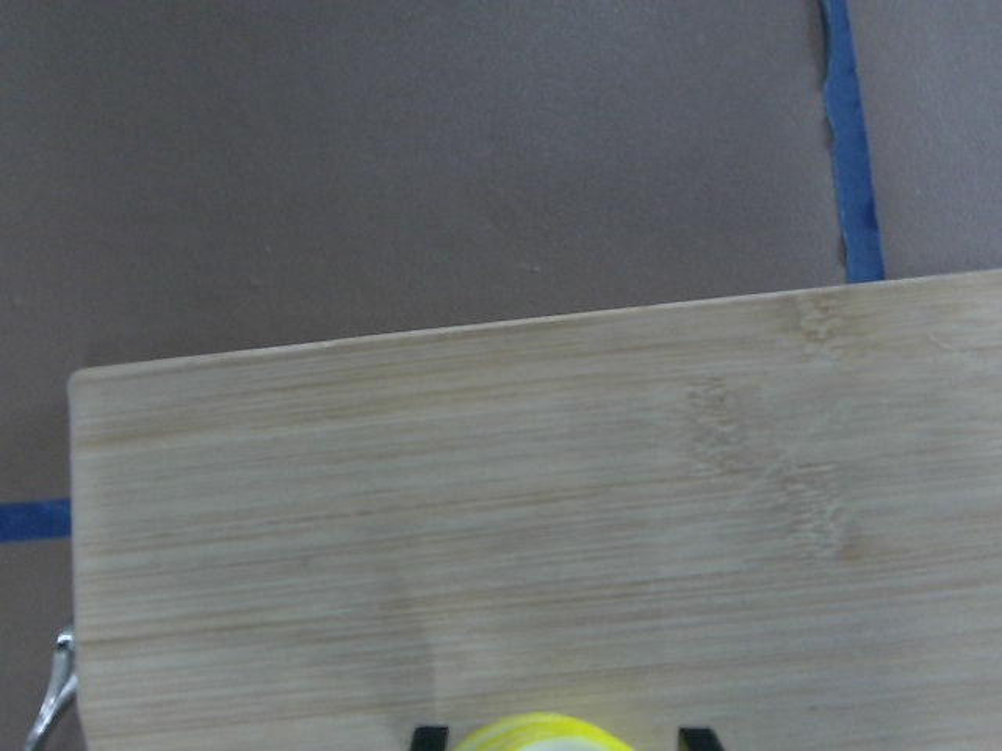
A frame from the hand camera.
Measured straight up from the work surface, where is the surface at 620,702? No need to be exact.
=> It's 1 inch up.
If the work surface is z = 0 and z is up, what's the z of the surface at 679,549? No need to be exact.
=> It's 1 inch up.
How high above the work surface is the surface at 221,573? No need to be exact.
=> Its height is 1 inch.
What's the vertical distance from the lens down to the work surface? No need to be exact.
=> It's 8 inches up.
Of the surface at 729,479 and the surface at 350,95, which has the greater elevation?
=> The surface at 729,479 is higher.
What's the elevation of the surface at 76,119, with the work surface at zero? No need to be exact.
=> It's 0 inches up.
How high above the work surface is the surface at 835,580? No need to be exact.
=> It's 1 inch up.
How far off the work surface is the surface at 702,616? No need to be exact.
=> Its height is 1 inch.
